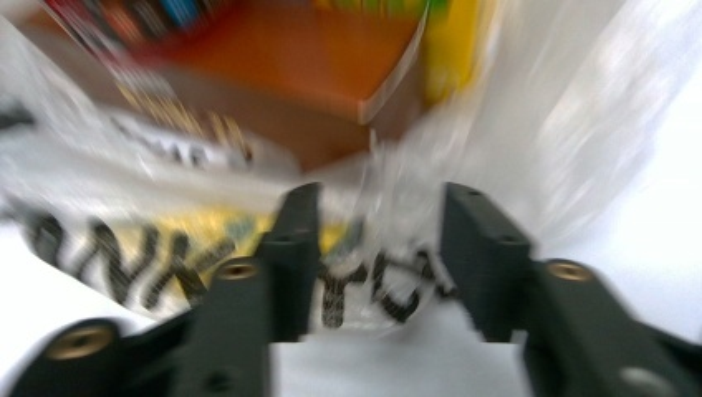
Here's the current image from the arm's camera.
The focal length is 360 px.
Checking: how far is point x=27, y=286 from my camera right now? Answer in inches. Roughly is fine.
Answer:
6
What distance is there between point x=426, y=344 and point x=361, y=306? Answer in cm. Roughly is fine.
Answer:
2
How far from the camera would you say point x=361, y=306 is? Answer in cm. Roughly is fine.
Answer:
11
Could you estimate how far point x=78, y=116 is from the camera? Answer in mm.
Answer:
174
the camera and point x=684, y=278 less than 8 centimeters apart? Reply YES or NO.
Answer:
NO
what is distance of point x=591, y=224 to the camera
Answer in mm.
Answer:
116
